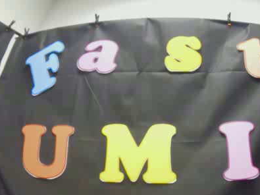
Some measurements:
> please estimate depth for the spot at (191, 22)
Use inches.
47.3 in
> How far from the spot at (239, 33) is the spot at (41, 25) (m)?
1.431 m
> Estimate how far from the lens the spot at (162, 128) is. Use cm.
95.4 cm
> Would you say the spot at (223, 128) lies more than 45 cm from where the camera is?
yes
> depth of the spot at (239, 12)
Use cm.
139.6 cm
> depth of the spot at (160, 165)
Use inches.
34.6 in
